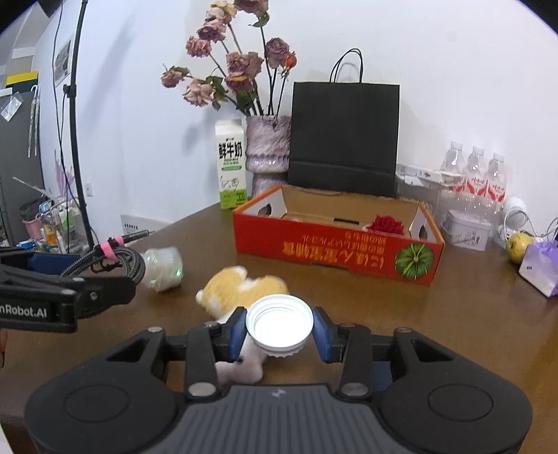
Which one is more distant from the lens: the spot at (76, 357) or the spot at (394, 76)?
Options: the spot at (394, 76) | the spot at (76, 357)

the spot at (394, 76)

What's the camera depth reading for the spot at (366, 124)?
Options: 99.2cm | 49.2cm

49.2cm

Of the two, the spot at (371, 118) and the spot at (175, 301), which is closest to the camera?
Options: the spot at (175, 301) | the spot at (371, 118)

the spot at (175, 301)

What distance is the spot at (296, 117) from the camera at?
Options: 252.6cm | 55.3cm | 25.9cm | 118.1cm

55.3cm

Report the depth value at the spot at (316, 69).
Options: 80.5cm | 40.4cm | 28.6cm | 57.0cm

57.0cm

What's the spatial distance between the spot at (76, 357) and the spot at (316, 69)?
Options: 78.4cm | 43.2cm | 13.1cm | 23.8cm

78.4cm

